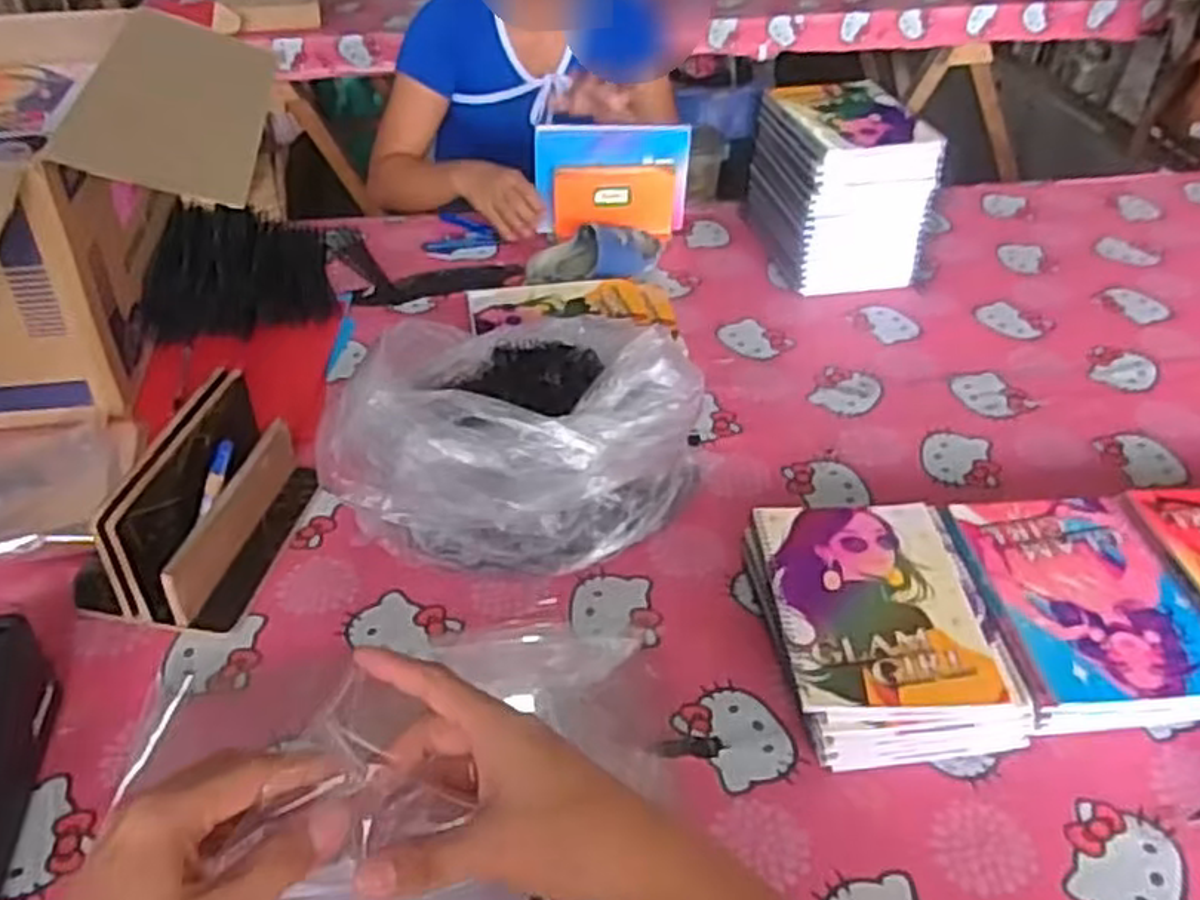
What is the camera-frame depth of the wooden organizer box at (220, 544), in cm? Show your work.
Edges: (238, 371), (85, 611)
Real size across the line of sight ~ 24.1 cm
Apparent size = sqrt((238 - 85)**2 + (611 - 371)**2) = 285 px
Focal length ~ 960 px
Depth = focal length * real size / apparent size = 960 * 24.1 / 285 = 81.2 cm
